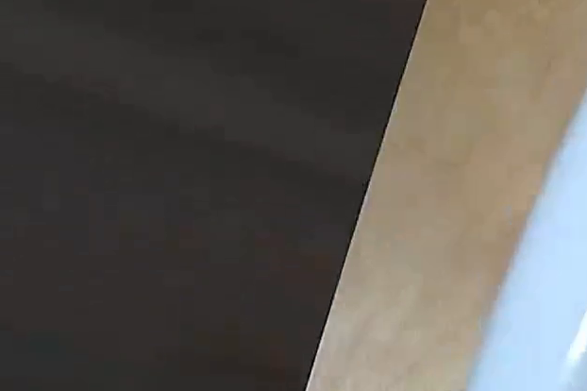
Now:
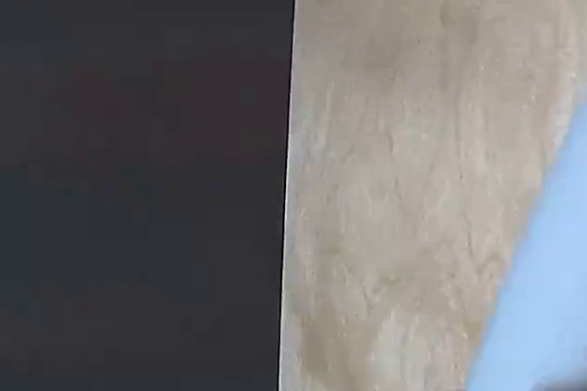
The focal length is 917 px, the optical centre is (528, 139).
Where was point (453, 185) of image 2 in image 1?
out of view
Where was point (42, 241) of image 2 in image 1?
out of view
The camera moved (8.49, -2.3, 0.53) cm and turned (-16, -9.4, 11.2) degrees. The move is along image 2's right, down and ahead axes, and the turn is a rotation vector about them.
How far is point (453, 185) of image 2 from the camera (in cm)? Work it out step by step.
Same point in image 1: out of view, so can't triangulate
Depth ≈ 22.3 cm
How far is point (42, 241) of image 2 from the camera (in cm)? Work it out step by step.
Same point in image 1: out of view, so can't triangulate
Depth ≈ 89.5 cm
